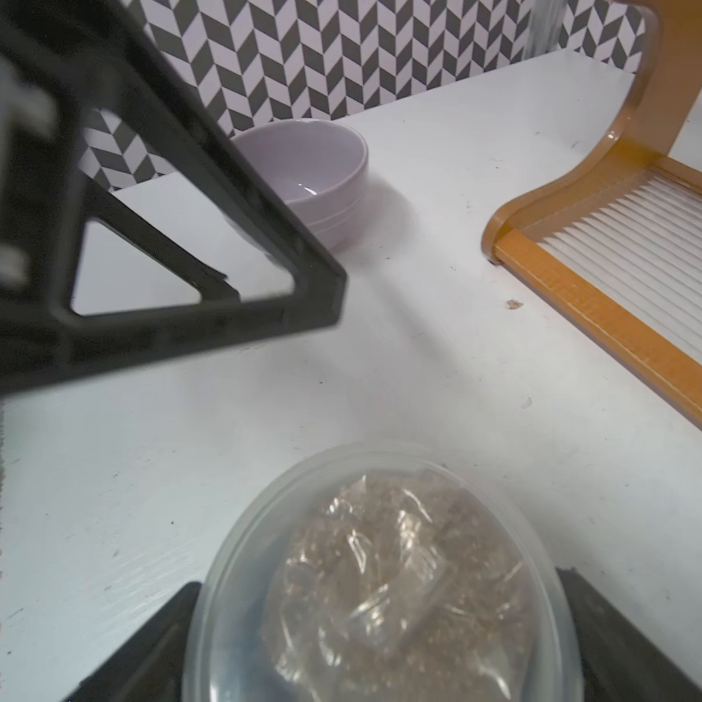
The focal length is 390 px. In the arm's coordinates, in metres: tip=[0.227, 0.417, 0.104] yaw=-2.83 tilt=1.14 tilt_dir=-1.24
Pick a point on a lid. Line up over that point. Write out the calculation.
Lid: at (227, 671)
Going straight down, the gripper lands at: (372, 591)
Offset right in the image ≈ -0.029 m
Offset up in the image ≈ -0.015 m
Image right, in the arm's axes = (cos(yaw), sin(yaw)) = (cos(-2.83), sin(-2.83)) = (-0.952, -0.307)
Image up, in the arm's axes = (-sin(yaw), cos(yaw)) = (0.307, -0.952)
Move = offset right × image right + offset up × image up = -0.029 × (-0.952, -0.307) + (-0.015) × (0.307, -0.952) = (0.023, 0.023) m
New position = tip + move = (0.227, 0.417) + (0.023, 0.023) = (0.250, 0.440) m
Distance to move = √(0.023² + 0.023²) = 0.033 m
Lined up before moving (within 0.02 m)? 0.033 ≥ 0.02, so no
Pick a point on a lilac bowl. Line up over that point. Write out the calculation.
Lilac bowl: at (309, 157)
Going straight down, the gripper lands at: (372, 591)
Offset right in the image ≈ -0.044 m
Offset up in the image ≈ 0.306 m
Image right, in the arm's axes = (cos(yaw), sin(yaw)) = (cos(-2.83), sin(-2.83)) = (-0.952, -0.307)
Image up, in the arm's axes = (-sin(yaw), cos(yaw)) = (0.307, -0.952)
Move = offset right × image right + offset up × image up = -0.044 × (-0.952, -0.307) + 0.306 × (0.307, -0.952) = (0.136, -0.278) m
New position = tip + move = (0.227, 0.417) + (0.136, -0.278) = (0.363, 0.139) m
Distance to move = √(0.136² + (-0.278)²) = 0.309 m
Lined up before moving (within 0.02 m)? 0.309 ≥ 0.02, so no
